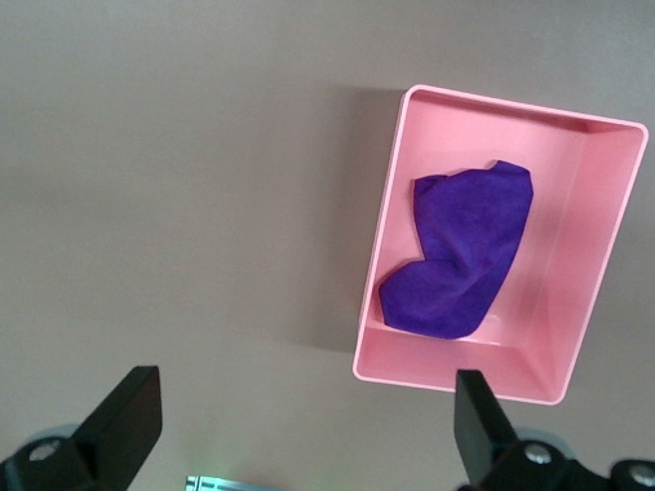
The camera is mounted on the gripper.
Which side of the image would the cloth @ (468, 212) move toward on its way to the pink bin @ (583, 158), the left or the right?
right
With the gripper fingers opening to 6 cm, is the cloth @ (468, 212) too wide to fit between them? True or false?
true
